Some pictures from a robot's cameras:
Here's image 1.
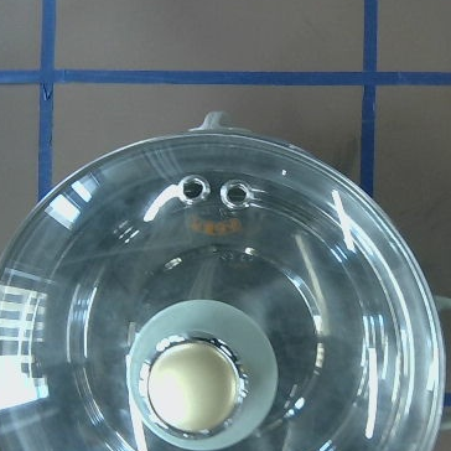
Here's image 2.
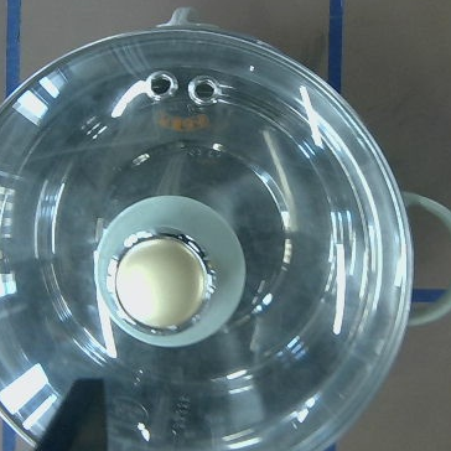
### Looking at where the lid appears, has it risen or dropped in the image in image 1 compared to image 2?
dropped

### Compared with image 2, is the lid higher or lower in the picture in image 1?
lower

